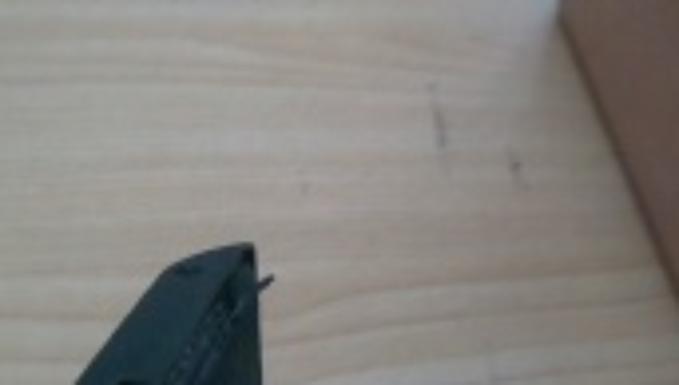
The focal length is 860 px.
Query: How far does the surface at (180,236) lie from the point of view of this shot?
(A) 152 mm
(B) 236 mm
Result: (B)
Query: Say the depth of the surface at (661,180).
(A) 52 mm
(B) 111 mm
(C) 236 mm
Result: (C)
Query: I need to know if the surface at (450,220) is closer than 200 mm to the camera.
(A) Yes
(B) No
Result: (B)
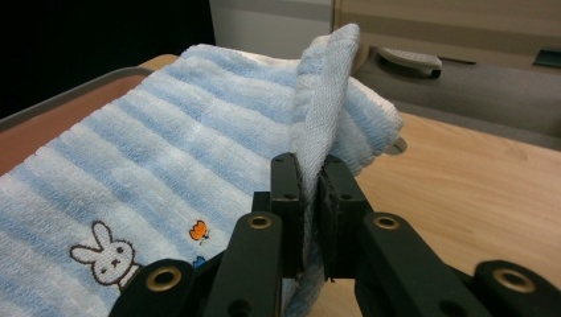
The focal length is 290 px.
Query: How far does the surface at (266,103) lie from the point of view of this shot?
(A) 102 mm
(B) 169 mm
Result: (B)
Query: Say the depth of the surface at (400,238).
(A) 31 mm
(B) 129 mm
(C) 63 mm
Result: (C)
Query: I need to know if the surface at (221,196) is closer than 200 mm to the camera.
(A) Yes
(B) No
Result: (A)
